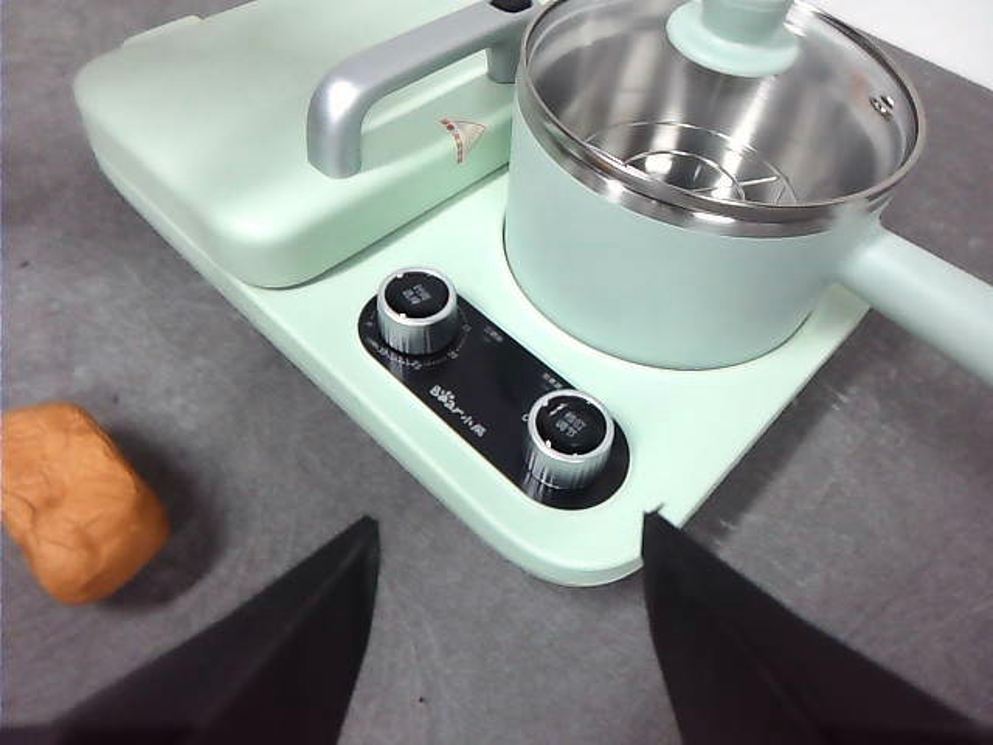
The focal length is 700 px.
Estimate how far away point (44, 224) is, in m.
0.391
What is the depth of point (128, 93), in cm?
32.9
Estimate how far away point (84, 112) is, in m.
0.331
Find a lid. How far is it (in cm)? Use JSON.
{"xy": [694, 159], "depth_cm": 33.0}
